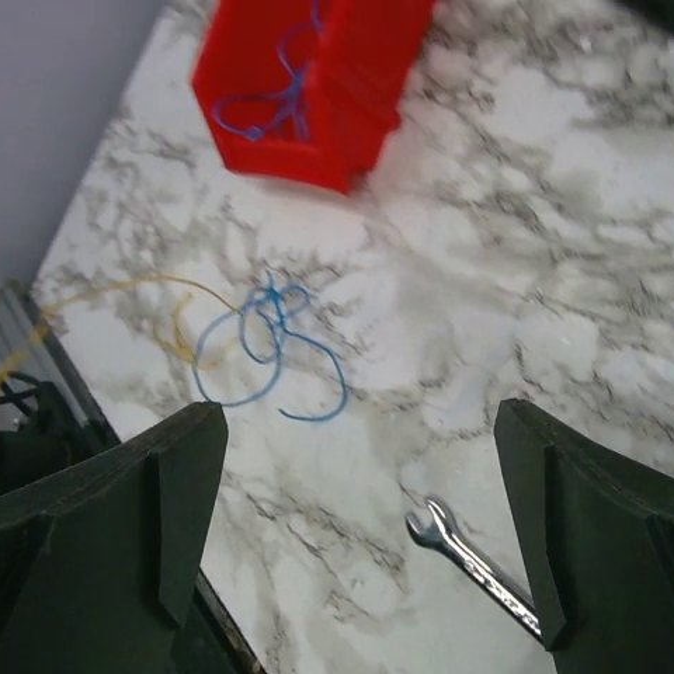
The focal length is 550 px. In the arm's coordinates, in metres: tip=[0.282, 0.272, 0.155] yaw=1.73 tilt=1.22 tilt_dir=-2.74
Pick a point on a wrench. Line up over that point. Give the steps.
Wrench: at (441, 537)
Going straight down, the gripper lands at: (535, 445)
Gap right in the image ≈ -0.053 m
Gap up in the image ≈ -0.043 m
Image right, in the arm's axes = (cos(yaw), sin(yaw)) = (cos(1.73), sin(1.73)) = (-0.159, 0.987)
Image up, in the arm's axes = (-sin(yaw), cos(yaw)) = (-0.987, -0.159)
Move = gap right × image right + gap up × image up = -0.053 × (-0.159, 0.987) + (-0.043) × (-0.987, -0.159) = (0.051, -0.045) m
New position = tip + move = (0.282, 0.272) + (0.051, -0.045) = (0.333, 0.227) m
Distance to move = √(0.051² + (-0.045)²) = 0.068 m
Lined up before moving (within 0.02 m)? 0.068 ≥ 0.02, so no
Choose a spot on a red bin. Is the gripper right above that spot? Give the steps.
Red bin: at (285, 115)
Going straight down, the gripper lands at: (535, 445)
Gap right in the image ≈ -0.156 m
Gap up in the image ≈ 0.243 m
Image right, in the arm's axes = (cos(yaw), sin(yaw)) = (cos(1.73), sin(1.73)) = (-0.159, 0.987)
Image up, in the arm's axes = (-sin(yaw), cos(yaw)) = (-0.987, -0.159)
Move = gap right × image right + gap up × image up = -0.156 × (-0.159, 0.987) + 0.243 × (-0.987, -0.159) = (-0.215, -0.193) m
New position = tip + move = (0.282, 0.272) + (-0.215, -0.193) = (0.067, 0.079) m
Distance to move = √((-0.215)² + (-0.193)²) = 0.289 m
Lined up (within 0.02 m)? 0.289 ≥ 0.02, so no
